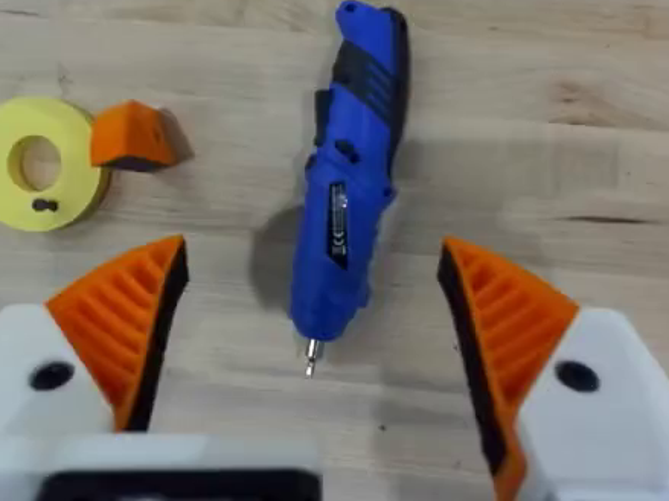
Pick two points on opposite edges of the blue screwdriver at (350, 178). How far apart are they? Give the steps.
Real size ≈ 19.8 cm
Edges: (331, 339), (372, 7)
Size in pixels = √((372 − 331)² + (339 − 7)²) = 335 px
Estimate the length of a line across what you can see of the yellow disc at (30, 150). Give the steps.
Real size ≈ 8.8 cm
Edges: (15, 100), (55, 227)
Size in pixels = √((55 − 15)² + (227 − 100)²) = 133 px
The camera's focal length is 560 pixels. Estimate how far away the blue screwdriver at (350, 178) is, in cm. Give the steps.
Depth = focal length × real size / size in pixels = 560 × 19.8 / 335 = 33.1 cm
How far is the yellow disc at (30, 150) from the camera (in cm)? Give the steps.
Depth = focal length × real size / size in pixels = 560 × 8.8 / 133 = 37.1 cm
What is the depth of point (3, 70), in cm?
37.8
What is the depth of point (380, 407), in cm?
37.2
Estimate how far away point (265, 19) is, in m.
0.36
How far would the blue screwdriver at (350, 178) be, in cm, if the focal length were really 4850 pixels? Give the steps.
Depth = focal length × real size / size in pixels = 4850 × 19.8 / 335 = 286.7 cm
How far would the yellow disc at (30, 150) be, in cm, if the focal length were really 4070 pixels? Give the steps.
Depth = focal length × real size / size in pixels = 4070 × 8.8 / 133 = 269.3 cm
